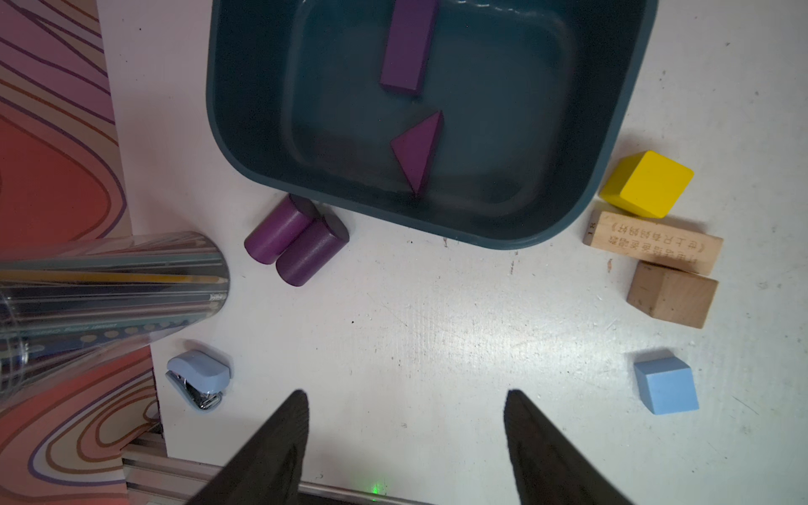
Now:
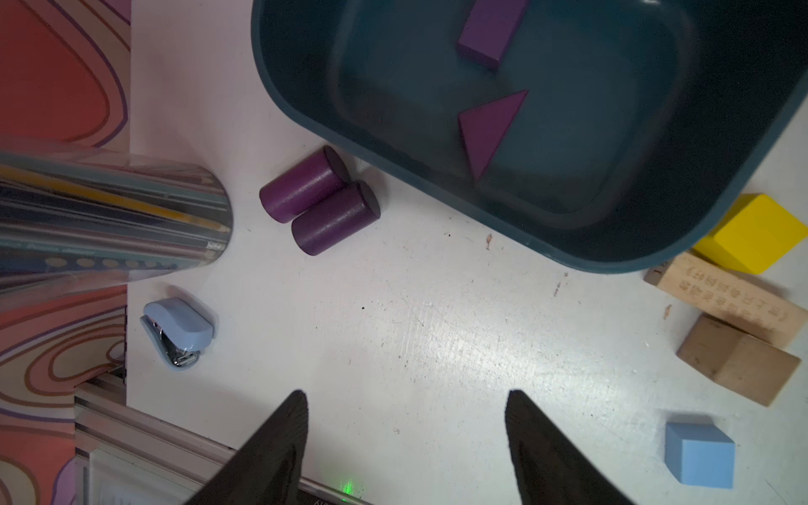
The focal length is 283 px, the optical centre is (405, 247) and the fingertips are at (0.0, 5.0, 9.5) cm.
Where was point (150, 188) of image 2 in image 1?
[153, 261]
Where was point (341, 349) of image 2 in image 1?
[341, 362]
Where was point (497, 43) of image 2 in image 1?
[412, 74]
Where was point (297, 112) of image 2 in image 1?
[255, 174]
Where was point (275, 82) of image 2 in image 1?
[234, 153]
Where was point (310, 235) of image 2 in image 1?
[293, 269]
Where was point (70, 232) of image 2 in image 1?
[96, 311]
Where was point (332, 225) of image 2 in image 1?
[308, 257]
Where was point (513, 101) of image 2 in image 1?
[431, 121]
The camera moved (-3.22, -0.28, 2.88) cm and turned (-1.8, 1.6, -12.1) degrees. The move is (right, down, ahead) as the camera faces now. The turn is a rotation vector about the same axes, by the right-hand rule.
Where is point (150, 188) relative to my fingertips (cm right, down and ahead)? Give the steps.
In image 1: (153, 261)
Lens distortion: small
Without the rotation = (153, 261) rotated by (1.8, -1.6, 12.1) degrees = (142, 197)
Shift in y = 197 - 188 = 9 px, too small to triangulate
Depth by eye ~ 19.0 cm
Right of the camera ~ -17.2 cm
Down from the camera ~ -3.7 cm
Offset = (right, down, depth) - fingertips = (-17.2, -3.7, 19.0) - (0.0, 5.0, 9.5) = (-17.2, -8.7, 9.5) cm
Would the fingertips close on that exact spot? no
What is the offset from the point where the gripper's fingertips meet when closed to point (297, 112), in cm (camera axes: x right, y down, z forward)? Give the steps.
In image 1: (255, 174)
Lens distortion: small
Without the rotation = (255, 174) rotated by (1.8, -1.6, 12.1) degrees = (263, 132)
Shift in x = 263 - 297 = -34 px
Pixels from centre = 263 - 405 = -142 px
Depth = (focal length * move right - pixels from centre * move ahead) / shift = (283 * (-3.22) - (-142) * 2.88) / (-34) = (-911.26 - (-408.96)) / (-34) = -502.3 / (-34) = 14.8 cm
Right of the camera ~ -5.6 cm
Down from the camera ~ -6.7 cm
Offset = (right, down, depth) - fingertips = (-5.6, -6.7, 14.8) - (0.0, 5.0, 9.5) = (-5.6, -11.7, 5.3) cm
Would the fingertips close on that exact spot? no
